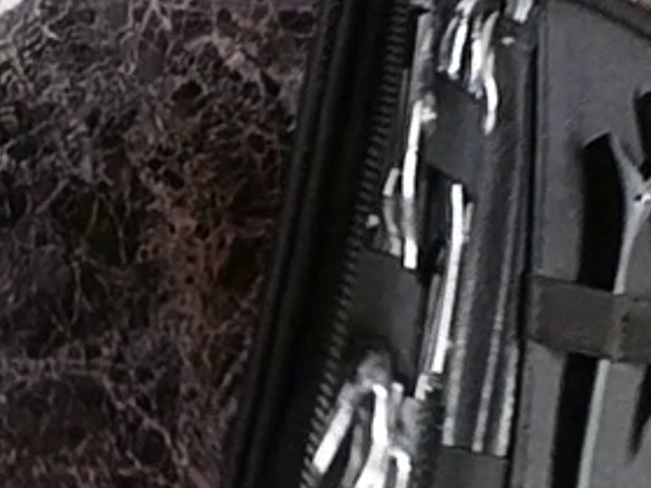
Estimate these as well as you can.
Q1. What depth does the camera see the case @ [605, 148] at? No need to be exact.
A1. Approximately 23 cm.

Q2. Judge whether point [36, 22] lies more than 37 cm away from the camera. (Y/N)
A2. N.

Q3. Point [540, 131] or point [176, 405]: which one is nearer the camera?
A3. Point [176, 405].

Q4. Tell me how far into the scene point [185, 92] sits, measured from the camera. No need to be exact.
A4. Approximately 19 cm.

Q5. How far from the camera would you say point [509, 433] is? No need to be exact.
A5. Approximately 20 cm.

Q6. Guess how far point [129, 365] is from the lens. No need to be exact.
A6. Approximately 17 cm.

